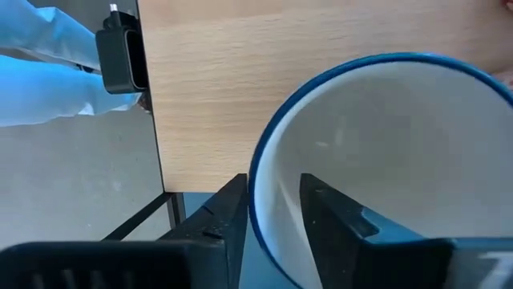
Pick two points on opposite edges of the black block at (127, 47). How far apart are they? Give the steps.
True size ~ 3.0 cm
Edge pixels: (98, 52), (143, 45)
Apparent size = sqrt((143 - 98)**2 + (52 - 45)**2) = 46 px
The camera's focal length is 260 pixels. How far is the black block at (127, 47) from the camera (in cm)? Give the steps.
Depth = focal length * true size / apparent size = 260 * 3.0 / 46 = 17.0 cm
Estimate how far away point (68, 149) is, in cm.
114.6
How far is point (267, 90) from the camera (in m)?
0.177
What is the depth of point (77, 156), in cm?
114.7
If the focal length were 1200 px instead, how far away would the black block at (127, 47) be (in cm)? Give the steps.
Depth = focal length * true size / apparent size = 1200 * 3.0 / 46 = 78.3 cm
